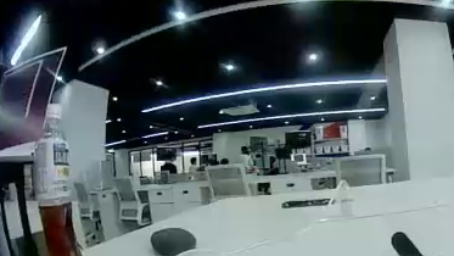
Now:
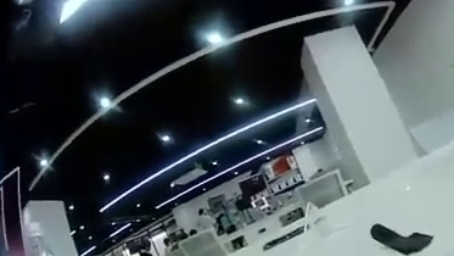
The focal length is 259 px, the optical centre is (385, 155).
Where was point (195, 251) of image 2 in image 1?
[218, 180]
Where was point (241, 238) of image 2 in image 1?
[268, 184]
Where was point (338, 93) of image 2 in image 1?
[411, 83]
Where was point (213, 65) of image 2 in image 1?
[298, 15]
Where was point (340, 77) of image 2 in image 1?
[417, 68]
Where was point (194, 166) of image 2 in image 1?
[248, 102]
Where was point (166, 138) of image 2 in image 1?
[229, 67]
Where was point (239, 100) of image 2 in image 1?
[312, 56]
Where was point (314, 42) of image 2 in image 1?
[403, 26]
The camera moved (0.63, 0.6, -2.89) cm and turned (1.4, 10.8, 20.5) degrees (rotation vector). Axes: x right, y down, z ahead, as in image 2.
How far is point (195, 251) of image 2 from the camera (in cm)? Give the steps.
Match in image 1: (218, 180)
Lens distortion: too large to triangulate
Estimated depth ≈ 170.7 cm
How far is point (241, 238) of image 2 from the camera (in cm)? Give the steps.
Match in image 1: (268, 184)
Lens distortion: too large to triangulate
Estimated depth ≈ 206.5 cm
